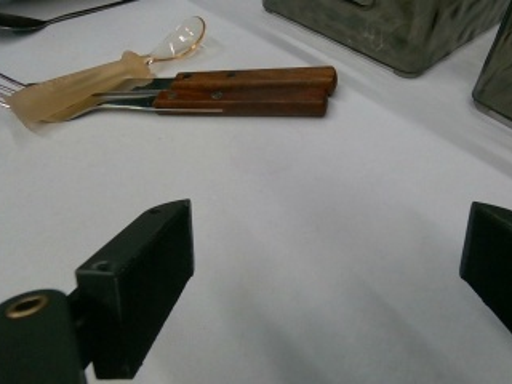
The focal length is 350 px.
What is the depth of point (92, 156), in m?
0.19
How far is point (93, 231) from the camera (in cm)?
15.5
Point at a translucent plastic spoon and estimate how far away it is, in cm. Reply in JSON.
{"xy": [60, 93], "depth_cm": 19.9}
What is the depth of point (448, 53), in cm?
21.9
